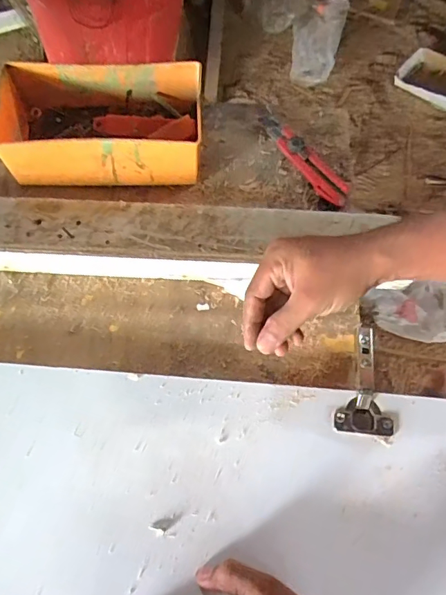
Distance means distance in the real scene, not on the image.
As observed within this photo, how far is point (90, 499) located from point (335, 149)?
0.513 m

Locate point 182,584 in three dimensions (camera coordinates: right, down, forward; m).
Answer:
(-0.037, 0.262, 0.428)

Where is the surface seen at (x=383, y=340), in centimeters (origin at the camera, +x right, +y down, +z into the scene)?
(46.7, 12.4, 138.6)

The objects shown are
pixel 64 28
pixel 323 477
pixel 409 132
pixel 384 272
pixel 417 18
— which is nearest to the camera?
pixel 384 272

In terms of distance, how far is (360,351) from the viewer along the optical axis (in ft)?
1.679

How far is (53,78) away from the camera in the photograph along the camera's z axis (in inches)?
23.39

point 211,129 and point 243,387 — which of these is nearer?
point 243,387

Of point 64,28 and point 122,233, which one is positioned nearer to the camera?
point 122,233

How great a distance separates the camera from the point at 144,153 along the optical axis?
554mm

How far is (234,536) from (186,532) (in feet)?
0.149

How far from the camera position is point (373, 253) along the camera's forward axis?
402 millimetres

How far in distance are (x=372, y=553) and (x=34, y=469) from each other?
333 millimetres

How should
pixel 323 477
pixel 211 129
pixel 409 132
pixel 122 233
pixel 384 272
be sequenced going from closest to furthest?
pixel 384 272 < pixel 323 477 < pixel 122 233 < pixel 211 129 < pixel 409 132

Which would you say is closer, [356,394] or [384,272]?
[384,272]

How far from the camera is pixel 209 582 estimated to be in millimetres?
412

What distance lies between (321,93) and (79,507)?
171.5 centimetres

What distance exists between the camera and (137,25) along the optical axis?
131.8 centimetres

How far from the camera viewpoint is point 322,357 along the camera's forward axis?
1.737ft

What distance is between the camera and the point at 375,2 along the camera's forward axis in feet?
6.475

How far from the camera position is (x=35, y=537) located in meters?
0.440

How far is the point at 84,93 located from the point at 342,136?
1.127ft

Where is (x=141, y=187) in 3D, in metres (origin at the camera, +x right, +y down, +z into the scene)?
(-0.104, -0.140, 0.608)

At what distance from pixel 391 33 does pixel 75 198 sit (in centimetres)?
181.6
